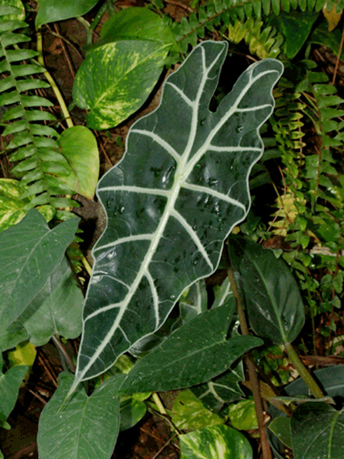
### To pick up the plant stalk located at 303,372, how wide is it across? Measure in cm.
~1 cm.

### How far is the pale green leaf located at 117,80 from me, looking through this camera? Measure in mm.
~687 mm.

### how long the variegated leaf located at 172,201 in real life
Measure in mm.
~348 mm.

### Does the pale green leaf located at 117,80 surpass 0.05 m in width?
Yes.

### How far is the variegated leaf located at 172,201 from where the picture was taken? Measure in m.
~0.57 m.

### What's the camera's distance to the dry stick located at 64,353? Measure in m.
~0.69 m.

